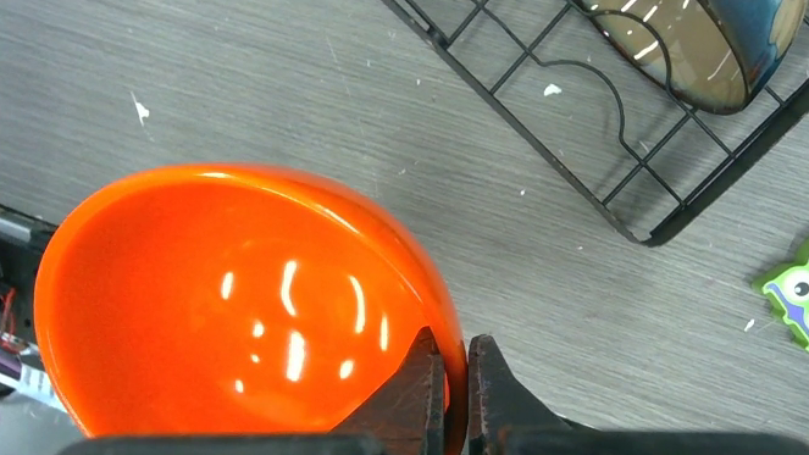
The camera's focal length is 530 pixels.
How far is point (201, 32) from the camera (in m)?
0.35
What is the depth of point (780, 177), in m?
0.30
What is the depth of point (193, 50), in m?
0.35
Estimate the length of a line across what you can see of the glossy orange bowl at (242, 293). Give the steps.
True span ≈ 10.4 cm
Edges: (36, 288), (459, 327)
Span in the image = √((459 - 36)² + (327 - 288)²) = 425 px
